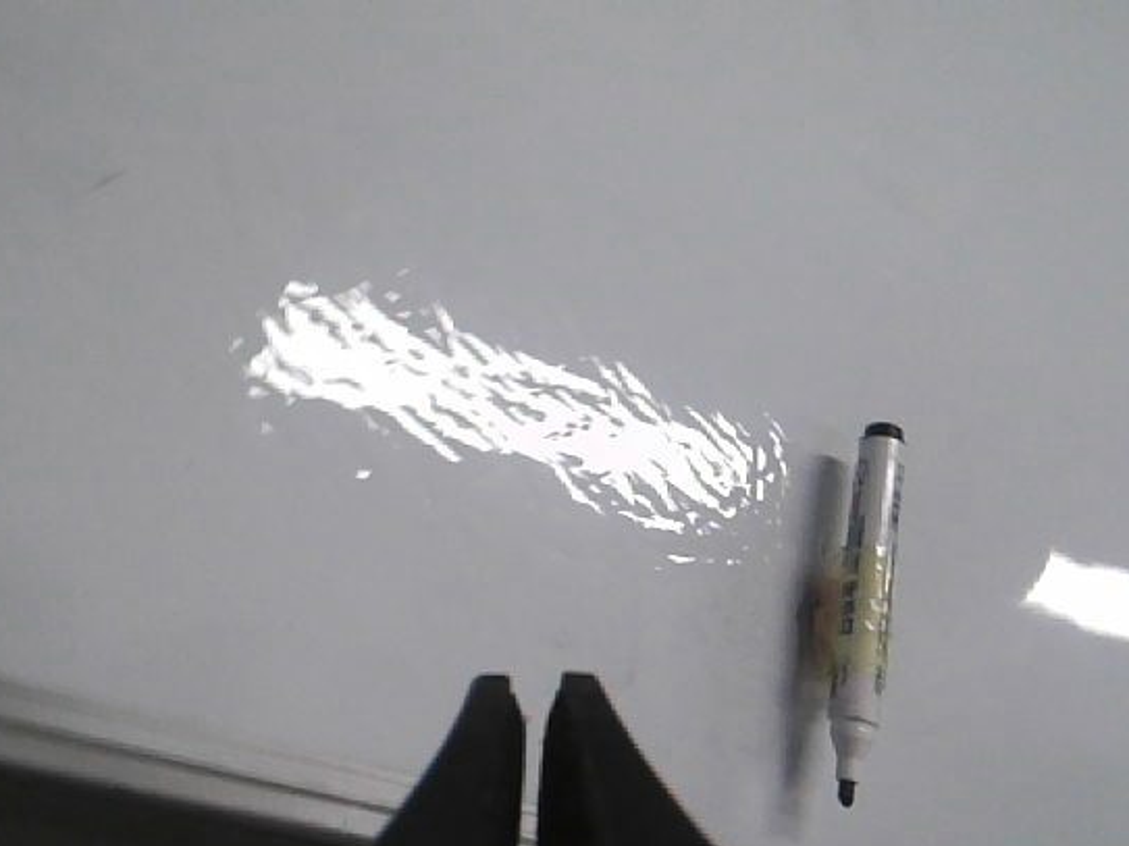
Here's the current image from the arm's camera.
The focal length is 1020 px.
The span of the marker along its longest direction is 129 mm.
